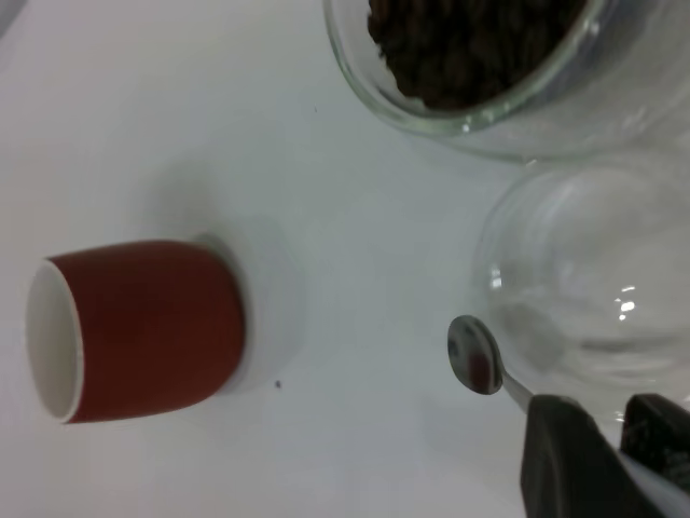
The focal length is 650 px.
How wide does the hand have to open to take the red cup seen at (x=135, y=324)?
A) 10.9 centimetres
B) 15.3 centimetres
A
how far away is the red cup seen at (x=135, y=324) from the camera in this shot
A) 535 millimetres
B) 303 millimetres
B
